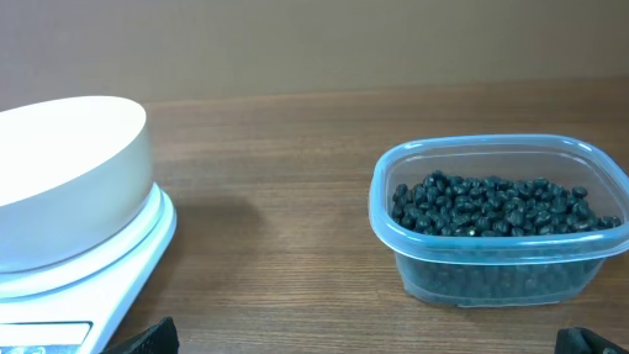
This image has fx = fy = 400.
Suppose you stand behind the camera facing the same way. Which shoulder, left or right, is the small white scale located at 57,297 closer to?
left
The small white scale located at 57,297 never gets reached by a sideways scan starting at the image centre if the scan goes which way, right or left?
right
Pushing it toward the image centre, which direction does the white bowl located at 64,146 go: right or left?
right
